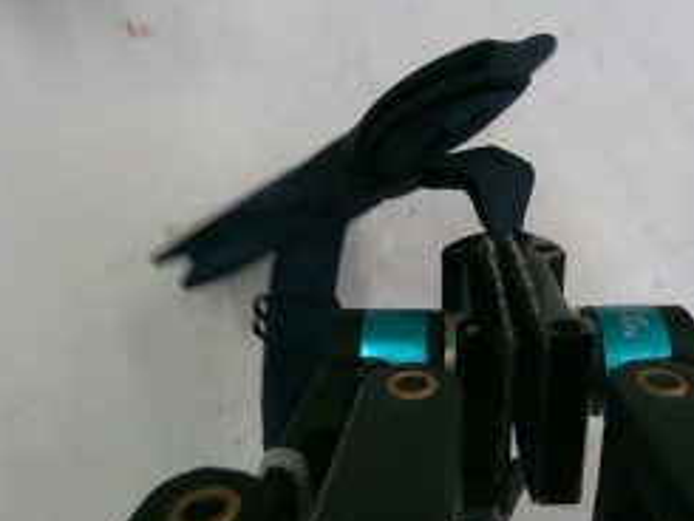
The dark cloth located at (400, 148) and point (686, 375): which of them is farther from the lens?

the dark cloth located at (400, 148)

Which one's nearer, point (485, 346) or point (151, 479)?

point (485, 346)

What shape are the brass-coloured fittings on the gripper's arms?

Round, like rings

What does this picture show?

A black robotic gripper with teal bands is holding part of a dark navy fabric strip tied in a bow, over a whitish surface.

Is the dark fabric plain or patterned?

Plain, with no visible pattern

